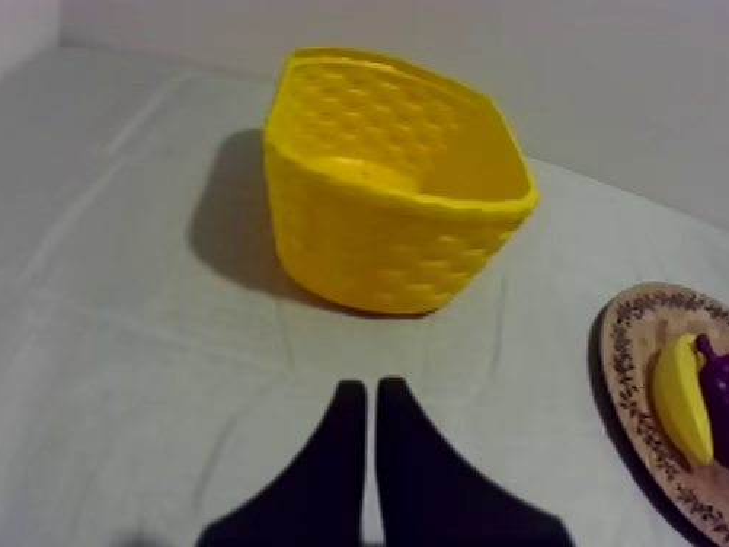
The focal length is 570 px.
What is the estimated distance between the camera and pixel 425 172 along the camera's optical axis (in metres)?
0.543

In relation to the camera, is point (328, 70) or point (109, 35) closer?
point (328, 70)

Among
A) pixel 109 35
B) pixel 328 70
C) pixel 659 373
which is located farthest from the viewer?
pixel 109 35

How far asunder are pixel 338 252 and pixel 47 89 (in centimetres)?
42.8

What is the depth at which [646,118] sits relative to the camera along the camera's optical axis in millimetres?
638

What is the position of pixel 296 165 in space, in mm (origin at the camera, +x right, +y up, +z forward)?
(-40, 63, 322)

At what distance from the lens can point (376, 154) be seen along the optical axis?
21.40 inches

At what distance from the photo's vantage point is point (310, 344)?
0.376 m

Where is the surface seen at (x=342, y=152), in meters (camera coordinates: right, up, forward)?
(-0.021, 0.117, 0.536)

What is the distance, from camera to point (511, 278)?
49.6 centimetres

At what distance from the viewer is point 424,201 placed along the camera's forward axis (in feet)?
1.059

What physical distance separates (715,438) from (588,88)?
437mm

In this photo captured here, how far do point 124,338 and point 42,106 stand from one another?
1.104ft

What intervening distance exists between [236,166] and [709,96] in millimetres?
592

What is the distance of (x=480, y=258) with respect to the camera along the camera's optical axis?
382mm

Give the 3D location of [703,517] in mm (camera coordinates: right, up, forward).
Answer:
(244, -175, 323)

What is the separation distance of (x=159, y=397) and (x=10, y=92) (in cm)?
44.1

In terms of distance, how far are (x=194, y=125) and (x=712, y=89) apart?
2.079ft

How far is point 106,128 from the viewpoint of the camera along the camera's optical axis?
0.505 m

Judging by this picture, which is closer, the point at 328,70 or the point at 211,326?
the point at 211,326

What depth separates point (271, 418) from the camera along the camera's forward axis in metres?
0.321

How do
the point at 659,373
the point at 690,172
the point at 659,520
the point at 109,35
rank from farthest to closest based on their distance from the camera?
the point at 690,172, the point at 109,35, the point at 659,373, the point at 659,520

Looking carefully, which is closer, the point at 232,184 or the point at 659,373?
the point at 659,373
